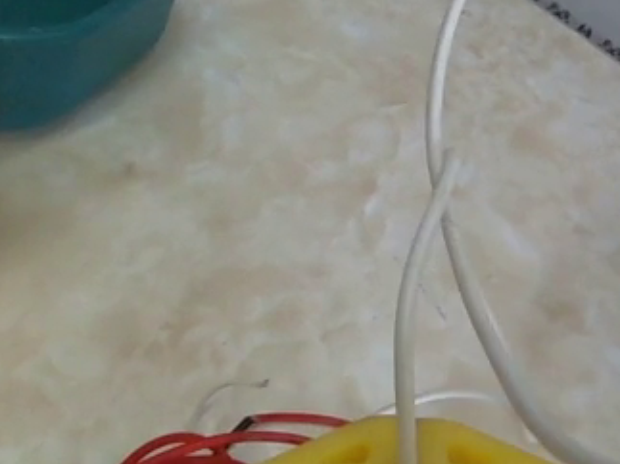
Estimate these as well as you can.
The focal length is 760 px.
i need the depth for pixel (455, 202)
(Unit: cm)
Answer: 39.7
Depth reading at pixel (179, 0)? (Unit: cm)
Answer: 44.0
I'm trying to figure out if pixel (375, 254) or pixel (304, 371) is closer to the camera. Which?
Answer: pixel (304, 371)
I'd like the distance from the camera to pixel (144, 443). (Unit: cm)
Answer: 24.7
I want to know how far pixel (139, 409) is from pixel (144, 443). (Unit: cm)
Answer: 3.2
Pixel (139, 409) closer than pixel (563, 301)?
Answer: yep
